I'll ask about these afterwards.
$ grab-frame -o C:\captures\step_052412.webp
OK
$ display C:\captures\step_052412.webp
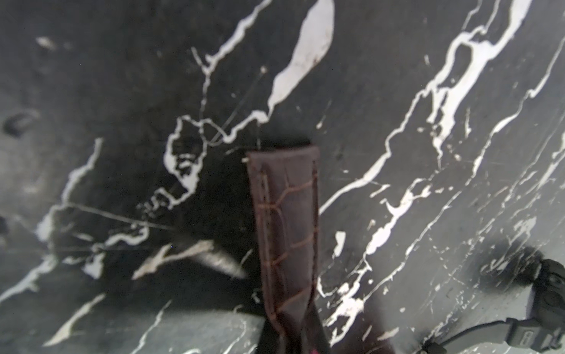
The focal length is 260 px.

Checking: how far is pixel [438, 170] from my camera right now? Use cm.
The distance between the camera and pixel [438, 170] comes out to 9.7 cm.
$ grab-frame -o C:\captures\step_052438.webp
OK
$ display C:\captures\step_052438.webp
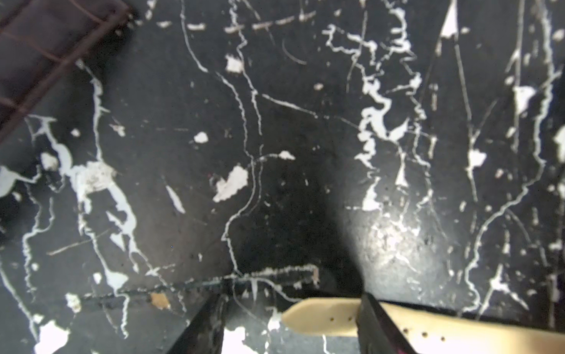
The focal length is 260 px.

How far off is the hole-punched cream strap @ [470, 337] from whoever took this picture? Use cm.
The hole-punched cream strap @ [470, 337] appears at a camera distance of 9.2 cm.
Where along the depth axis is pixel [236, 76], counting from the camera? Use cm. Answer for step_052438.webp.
Pixel [236, 76] is at a depth of 8.1 cm.
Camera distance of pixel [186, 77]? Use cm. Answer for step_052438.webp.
The range from the camera to pixel [186, 77] is 8.2 cm.
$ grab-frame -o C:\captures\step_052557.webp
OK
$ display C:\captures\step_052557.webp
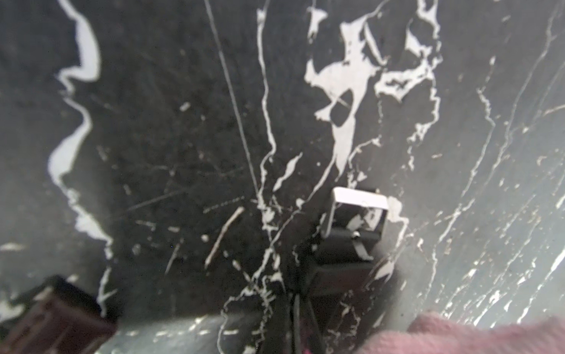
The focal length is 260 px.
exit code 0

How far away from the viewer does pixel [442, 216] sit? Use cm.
Looking through the camera, pixel [442, 216] is about 10.6 cm away.
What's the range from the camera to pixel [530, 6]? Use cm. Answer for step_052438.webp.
The camera depth at pixel [530, 6] is 7.0 cm.
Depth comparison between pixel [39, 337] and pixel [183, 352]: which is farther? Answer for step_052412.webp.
Of pixel [39, 337] and pixel [183, 352], the more remote from the camera is pixel [183, 352].
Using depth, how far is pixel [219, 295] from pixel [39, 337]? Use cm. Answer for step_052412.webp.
A straight line from pixel [219, 295] to pixel [39, 337] would be 4.2 cm long.
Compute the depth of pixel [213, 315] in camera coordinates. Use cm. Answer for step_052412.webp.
Relative to the camera, pixel [213, 315] sits at a depth of 8.6 cm.
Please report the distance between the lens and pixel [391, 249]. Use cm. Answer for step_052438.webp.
Pixel [391, 249] has a depth from the camera of 9.0 cm.
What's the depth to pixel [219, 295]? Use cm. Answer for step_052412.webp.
The camera is separated from pixel [219, 295] by 8.2 cm.
